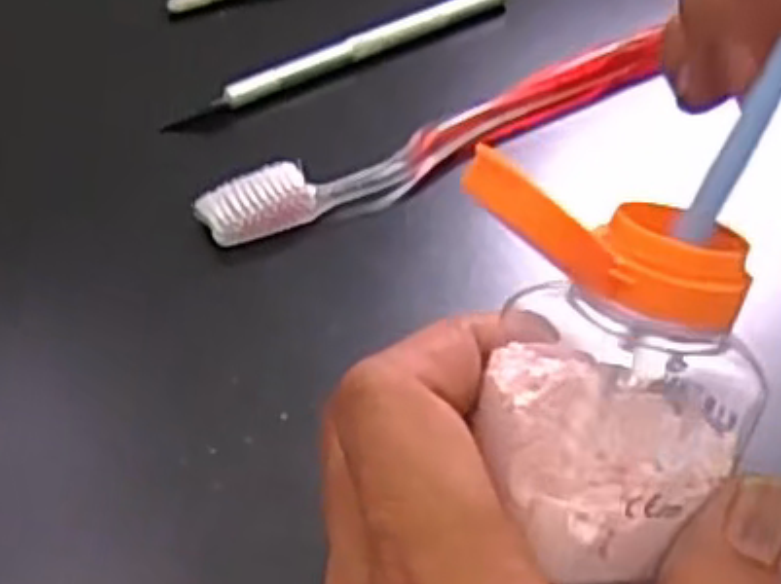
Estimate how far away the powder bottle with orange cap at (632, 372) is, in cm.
22.7
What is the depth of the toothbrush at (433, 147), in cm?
39.5
